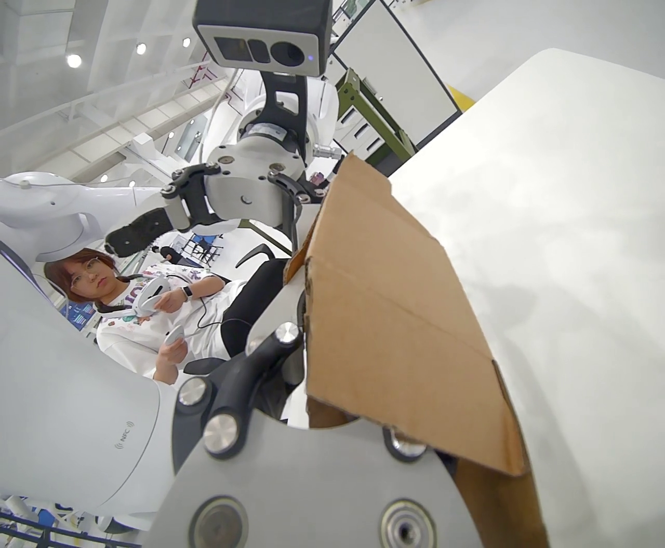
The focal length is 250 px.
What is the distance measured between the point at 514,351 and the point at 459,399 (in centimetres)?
17.8

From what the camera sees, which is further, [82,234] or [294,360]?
[82,234]

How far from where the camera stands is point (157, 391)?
0.431 m

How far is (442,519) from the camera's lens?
0.043 meters

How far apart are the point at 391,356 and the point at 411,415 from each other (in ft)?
0.052

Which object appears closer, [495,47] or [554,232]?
[554,232]

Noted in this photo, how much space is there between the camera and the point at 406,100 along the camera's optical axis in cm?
118.5

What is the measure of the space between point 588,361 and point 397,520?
0.213 m

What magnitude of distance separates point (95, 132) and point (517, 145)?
6141mm

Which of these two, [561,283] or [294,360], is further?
[561,283]

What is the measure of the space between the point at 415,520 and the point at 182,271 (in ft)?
3.663

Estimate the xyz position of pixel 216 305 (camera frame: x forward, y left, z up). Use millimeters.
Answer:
(910, 420, -173)

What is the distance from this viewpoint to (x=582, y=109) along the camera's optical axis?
0.823 ft

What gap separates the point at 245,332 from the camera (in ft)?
2.634

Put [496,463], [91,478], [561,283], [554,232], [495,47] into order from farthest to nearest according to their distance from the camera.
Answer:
[495,47], [91,478], [554,232], [561,283], [496,463]

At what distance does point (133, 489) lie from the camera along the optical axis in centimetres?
32.8

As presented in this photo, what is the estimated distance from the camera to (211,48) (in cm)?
12.6

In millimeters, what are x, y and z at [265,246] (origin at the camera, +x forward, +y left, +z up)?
(1015, 263, 55)

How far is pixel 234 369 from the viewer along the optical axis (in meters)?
0.072

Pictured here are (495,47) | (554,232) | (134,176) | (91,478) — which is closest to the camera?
(554,232)

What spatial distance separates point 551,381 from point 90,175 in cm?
594.6

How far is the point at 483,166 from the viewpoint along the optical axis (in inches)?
13.18

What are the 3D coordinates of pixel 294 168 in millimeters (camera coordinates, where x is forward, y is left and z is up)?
(186, 26, 69)
